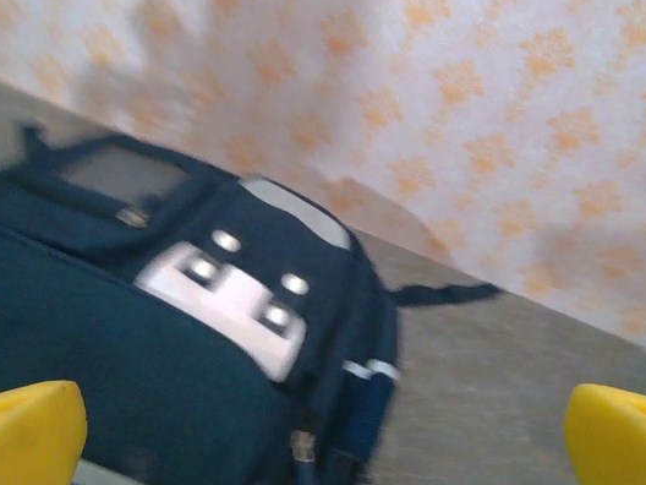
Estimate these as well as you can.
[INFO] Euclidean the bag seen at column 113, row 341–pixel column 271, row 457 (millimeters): 110
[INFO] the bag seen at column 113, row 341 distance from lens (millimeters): 271
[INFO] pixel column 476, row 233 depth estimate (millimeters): 622
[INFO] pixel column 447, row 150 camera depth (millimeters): 577
